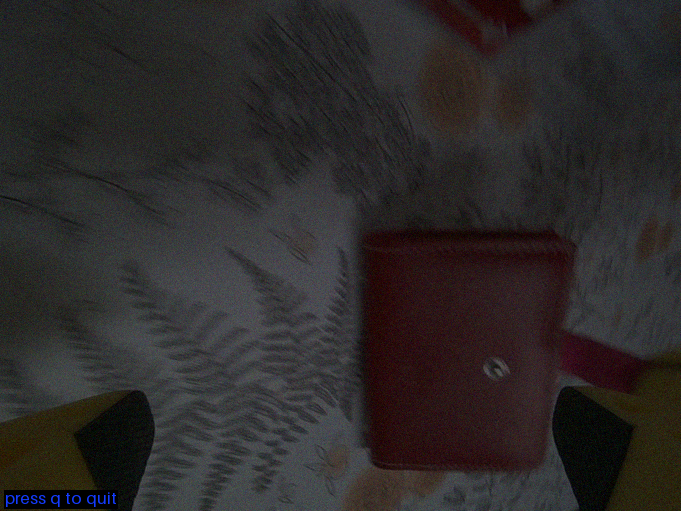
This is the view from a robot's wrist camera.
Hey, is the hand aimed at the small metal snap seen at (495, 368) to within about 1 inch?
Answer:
No.
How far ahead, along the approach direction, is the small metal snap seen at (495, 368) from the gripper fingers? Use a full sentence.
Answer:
Along where the gripper points, the separation between its tips and the small metal snap seen at (495, 368) is 2.3 inches.
